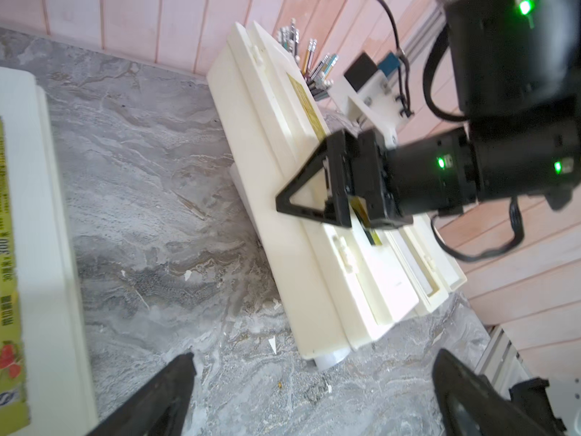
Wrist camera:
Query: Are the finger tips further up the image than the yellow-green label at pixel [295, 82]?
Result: No.
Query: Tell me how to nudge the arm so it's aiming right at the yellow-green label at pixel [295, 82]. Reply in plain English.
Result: 0.02 m left and 0.10 m up should do it.
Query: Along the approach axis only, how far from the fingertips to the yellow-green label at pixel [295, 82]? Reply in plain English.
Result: About 0.26 m.
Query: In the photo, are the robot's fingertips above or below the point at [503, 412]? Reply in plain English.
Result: The robot's fingertips appear above the point at [503, 412] in the photo.
